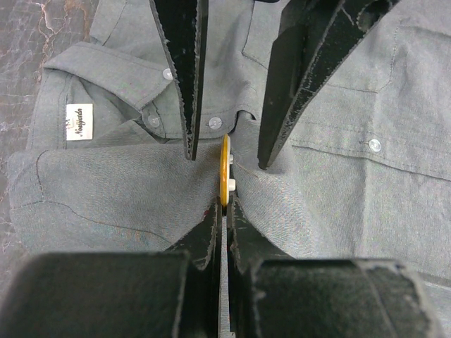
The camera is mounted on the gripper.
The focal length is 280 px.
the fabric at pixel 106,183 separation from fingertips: 77 millimetres
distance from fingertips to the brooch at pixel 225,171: 25 millimetres
